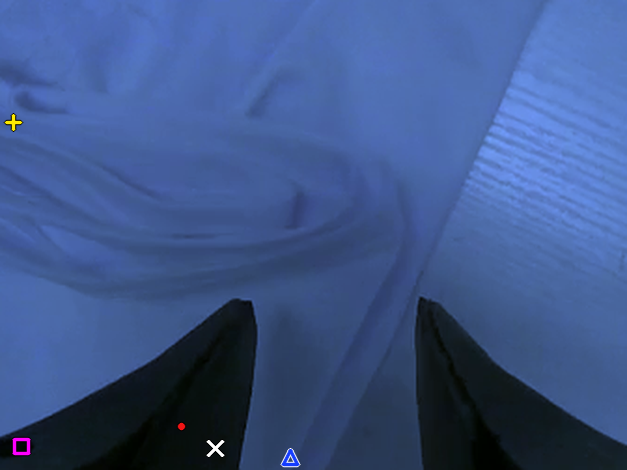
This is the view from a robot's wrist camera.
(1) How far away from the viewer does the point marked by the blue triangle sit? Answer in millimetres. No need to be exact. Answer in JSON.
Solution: {"value_mm": 199}
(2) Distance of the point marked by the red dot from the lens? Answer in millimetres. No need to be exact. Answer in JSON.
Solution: {"value_mm": 89}
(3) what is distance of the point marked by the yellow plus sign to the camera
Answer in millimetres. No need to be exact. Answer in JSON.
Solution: {"value_mm": 203}
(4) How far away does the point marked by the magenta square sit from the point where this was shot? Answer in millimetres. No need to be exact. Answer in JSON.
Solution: {"value_mm": 76}
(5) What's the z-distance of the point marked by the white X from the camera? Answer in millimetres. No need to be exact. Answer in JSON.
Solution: {"value_mm": 108}
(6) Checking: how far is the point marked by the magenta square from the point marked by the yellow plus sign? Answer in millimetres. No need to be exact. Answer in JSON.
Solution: {"value_mm": 147}
